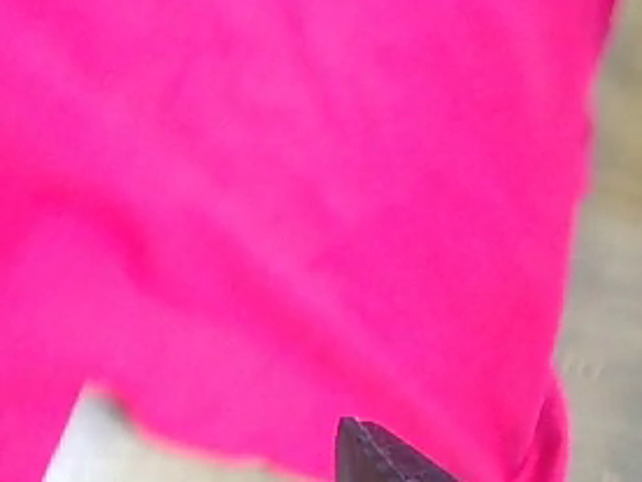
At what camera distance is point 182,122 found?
1.209 ft

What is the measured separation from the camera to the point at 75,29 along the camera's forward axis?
1.077 ft

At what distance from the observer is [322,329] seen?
0.442 m

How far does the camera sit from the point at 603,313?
0.648m

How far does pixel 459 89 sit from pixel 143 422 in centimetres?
23.9

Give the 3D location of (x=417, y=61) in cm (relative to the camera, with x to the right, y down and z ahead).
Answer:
(4.5, -8.6, 46.4)

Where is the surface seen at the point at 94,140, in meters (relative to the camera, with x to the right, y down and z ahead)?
(-0.085, -0.038, 0.337)

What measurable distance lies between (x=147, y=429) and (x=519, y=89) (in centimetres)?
28.4

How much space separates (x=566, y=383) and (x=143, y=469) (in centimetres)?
34.1

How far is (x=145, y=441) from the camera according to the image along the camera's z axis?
378mm

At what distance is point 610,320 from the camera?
25.87 inches

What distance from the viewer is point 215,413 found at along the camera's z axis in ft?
1.315

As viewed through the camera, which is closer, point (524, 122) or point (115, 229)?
point (115, 229)

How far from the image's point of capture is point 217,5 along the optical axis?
37.4 cm

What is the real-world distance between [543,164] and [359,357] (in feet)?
0.569

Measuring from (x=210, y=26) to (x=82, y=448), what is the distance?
178 millimetres

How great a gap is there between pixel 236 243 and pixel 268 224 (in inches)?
0.84

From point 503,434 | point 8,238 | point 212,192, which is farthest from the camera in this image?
point 503,434

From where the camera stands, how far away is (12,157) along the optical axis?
0.315 metres

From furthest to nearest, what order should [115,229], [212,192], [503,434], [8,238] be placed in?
1. [503,434]
2. [212,192]
3. [115,229]
4. [8,238]

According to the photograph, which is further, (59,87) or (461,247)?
(461,247)

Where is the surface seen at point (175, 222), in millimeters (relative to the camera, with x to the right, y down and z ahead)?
(-59, -8, 369)

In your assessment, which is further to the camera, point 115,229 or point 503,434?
point 503,434
